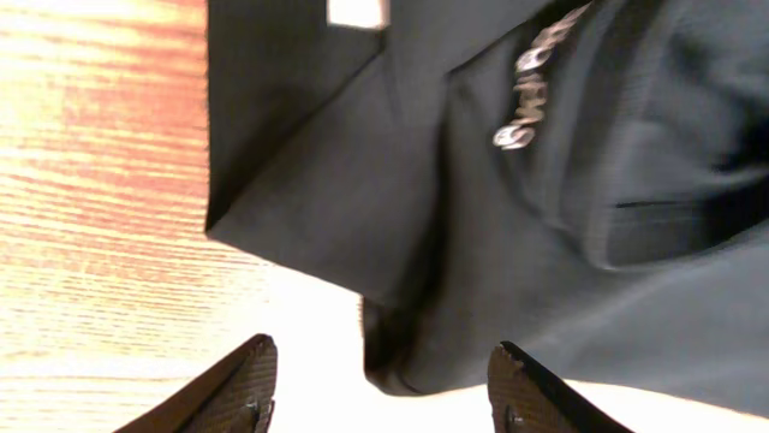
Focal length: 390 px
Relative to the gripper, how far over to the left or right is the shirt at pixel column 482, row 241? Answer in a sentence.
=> The side offset from the fingertips to the shirt at pixel column 482, row 241 works out to 0.040m to the right.
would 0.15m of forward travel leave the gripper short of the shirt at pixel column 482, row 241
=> no
